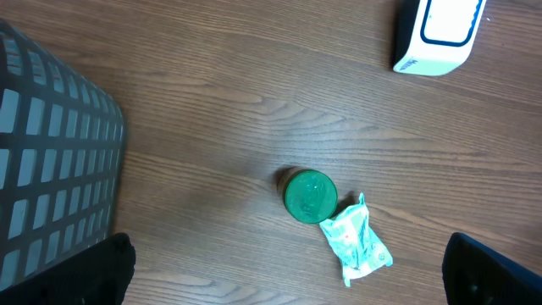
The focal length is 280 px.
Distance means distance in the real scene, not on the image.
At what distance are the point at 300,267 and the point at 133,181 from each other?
0.918ft

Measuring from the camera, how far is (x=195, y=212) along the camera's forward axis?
40.8 centimetres

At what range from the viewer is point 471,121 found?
441 mm

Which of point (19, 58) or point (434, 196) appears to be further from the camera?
point (434, 196)

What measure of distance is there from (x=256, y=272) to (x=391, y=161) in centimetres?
27.0

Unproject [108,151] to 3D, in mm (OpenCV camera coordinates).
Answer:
(-193, -3, 322)

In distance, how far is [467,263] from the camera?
8.1 cm

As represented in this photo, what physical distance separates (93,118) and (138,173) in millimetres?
146

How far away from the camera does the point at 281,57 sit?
1.374 ft

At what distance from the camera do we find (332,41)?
1.394 ft

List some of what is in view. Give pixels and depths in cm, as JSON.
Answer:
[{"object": "scanner", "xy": [440, 34], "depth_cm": 36.6}]

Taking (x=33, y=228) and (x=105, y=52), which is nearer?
(x=33, y=228)

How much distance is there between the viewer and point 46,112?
199mm

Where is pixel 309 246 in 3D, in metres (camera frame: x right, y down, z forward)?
(0.057, 0.143, 0.420)

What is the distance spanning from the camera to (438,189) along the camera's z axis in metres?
0.436

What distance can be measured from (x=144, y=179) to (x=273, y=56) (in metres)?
0.265

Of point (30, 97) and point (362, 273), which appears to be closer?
point (30, 97)

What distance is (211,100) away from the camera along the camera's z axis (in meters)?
0.410
